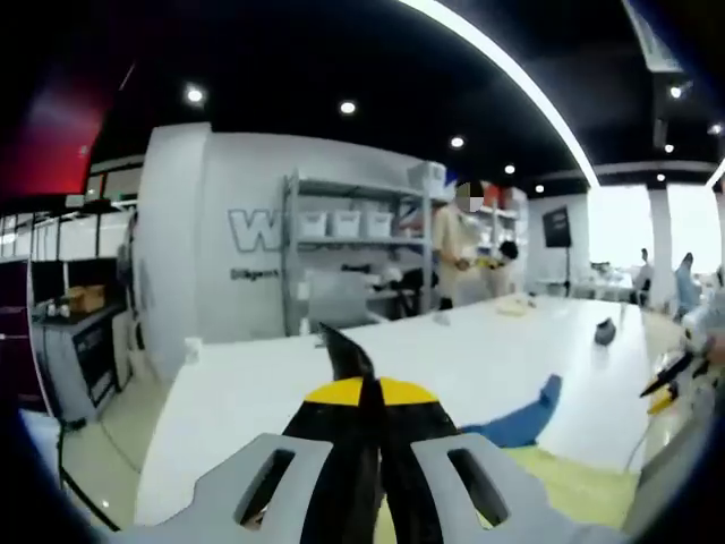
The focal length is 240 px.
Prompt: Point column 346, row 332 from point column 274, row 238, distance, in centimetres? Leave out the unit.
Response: 185.3

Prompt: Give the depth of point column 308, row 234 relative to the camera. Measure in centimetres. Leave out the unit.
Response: 216.4

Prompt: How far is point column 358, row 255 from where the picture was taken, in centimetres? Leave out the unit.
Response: 302.3

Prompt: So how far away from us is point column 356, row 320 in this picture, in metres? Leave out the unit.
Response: 1.921

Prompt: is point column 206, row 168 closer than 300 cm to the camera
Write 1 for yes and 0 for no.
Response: 1

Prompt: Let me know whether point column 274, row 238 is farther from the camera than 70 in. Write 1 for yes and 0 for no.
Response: 1

